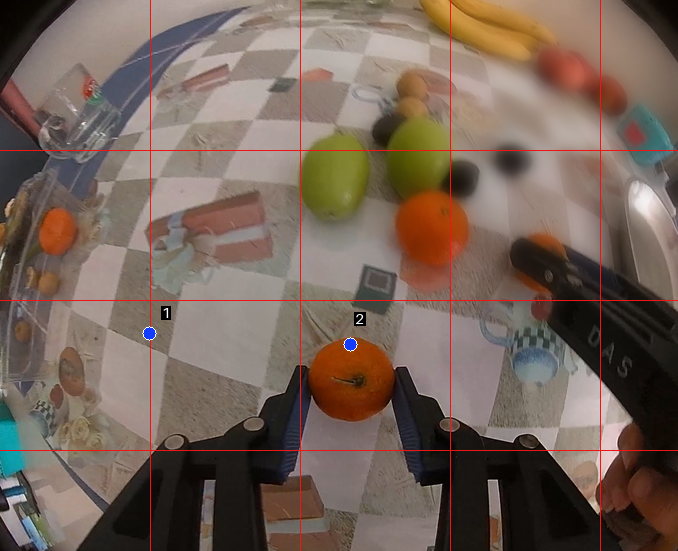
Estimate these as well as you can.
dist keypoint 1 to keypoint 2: 0.134 metres
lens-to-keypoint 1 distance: 0.143 metres
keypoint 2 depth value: 0.104 metres
